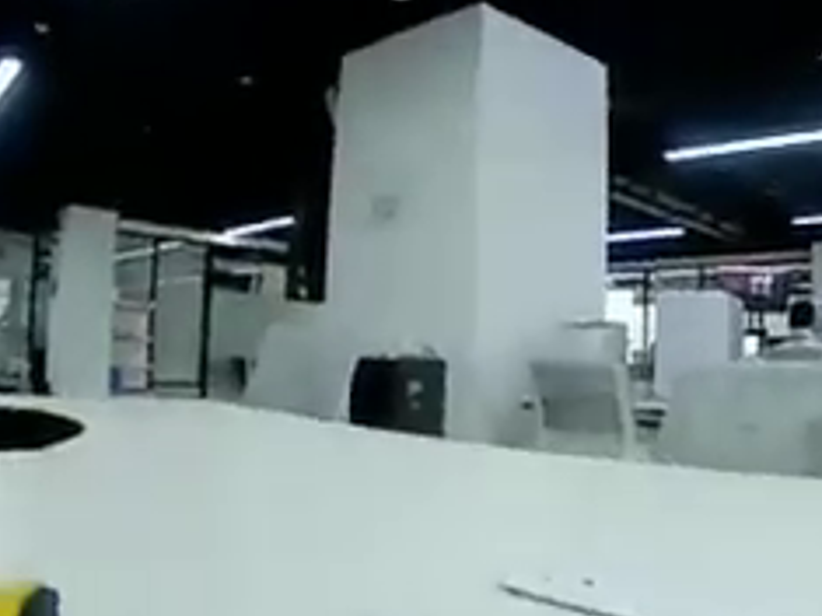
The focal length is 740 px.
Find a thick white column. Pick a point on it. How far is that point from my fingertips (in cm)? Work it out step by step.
Where the fingertips would meet: at (529, 588), depth ~ 12.8 cm
Thick white column: at (473, 120), depth ~ 324.9 cm
Forward = object depth - fingertip depth = 324.9 - 12.8 = 312.1 cm
Right of the fingertips ~ 1.7 cm
Down from the fingertips ~ -80.1 cm
Straight-line distance = sqrt(forward**2 + right**2 + down**2) = sqrt(312.1**2 + 1.7**2 + (-80.1)**2) = 322.2 cm
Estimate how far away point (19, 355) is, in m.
5.55
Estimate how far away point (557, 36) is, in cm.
409.0
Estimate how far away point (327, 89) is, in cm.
470.7
